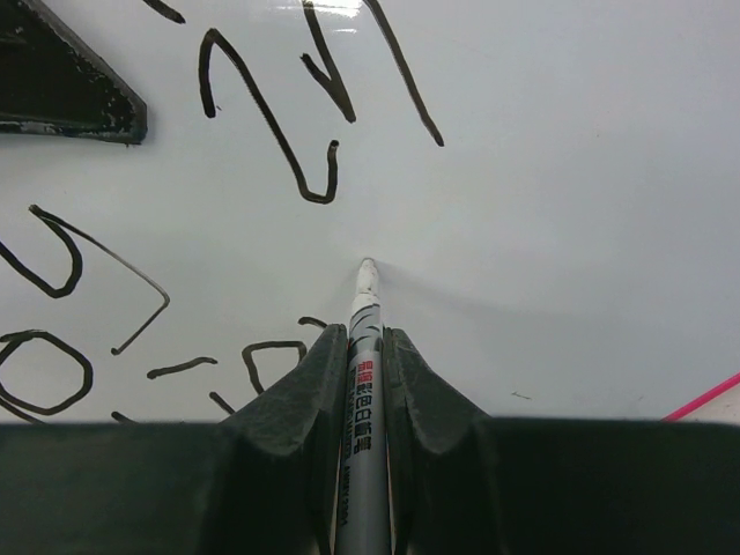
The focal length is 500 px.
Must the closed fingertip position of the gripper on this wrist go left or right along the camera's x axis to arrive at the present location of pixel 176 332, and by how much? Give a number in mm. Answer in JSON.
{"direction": "left", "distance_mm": 71}

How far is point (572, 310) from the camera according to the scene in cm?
21.6

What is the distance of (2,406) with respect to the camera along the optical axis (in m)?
0.188

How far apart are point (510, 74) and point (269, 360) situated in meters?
0.138

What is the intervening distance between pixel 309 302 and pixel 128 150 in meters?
0.080

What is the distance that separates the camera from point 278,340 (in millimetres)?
197

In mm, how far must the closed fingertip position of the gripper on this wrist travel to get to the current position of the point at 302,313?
51

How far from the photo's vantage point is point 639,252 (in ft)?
0.690

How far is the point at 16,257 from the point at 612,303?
9.07 inches

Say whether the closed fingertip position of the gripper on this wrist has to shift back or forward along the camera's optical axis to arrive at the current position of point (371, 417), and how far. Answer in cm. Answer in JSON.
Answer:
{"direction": "back", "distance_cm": 4.4}

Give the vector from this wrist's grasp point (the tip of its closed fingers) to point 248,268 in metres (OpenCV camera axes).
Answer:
(-0.043, -0.021, 0.034)

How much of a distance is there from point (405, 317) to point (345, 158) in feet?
0.224

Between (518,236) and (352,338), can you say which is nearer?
(352,338)

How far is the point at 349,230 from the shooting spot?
18.4 cm

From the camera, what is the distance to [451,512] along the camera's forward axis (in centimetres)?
4.3

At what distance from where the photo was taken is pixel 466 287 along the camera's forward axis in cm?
20.2

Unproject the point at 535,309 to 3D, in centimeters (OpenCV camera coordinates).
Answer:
(7.1, 1.4, 21.2)

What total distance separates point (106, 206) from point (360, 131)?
87 millimetres

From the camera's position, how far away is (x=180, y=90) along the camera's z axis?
6.08 inches

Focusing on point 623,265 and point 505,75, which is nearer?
point 505,75

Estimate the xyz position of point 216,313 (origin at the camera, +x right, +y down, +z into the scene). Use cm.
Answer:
(-5.7, 1.4, 18.8)

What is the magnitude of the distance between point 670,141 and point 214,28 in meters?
0.170

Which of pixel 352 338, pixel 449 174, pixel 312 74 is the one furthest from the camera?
pixel 449 174

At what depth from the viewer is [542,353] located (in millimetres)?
222

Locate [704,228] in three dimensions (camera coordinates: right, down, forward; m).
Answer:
(0.144, -0.021, 0.212)

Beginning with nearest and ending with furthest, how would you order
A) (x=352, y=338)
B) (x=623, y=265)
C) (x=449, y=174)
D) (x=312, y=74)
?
(x=352, y=338) → (x=312, y=74) → (x=449, y=174) → (x=623, y=265)

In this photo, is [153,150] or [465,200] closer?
[153,150]
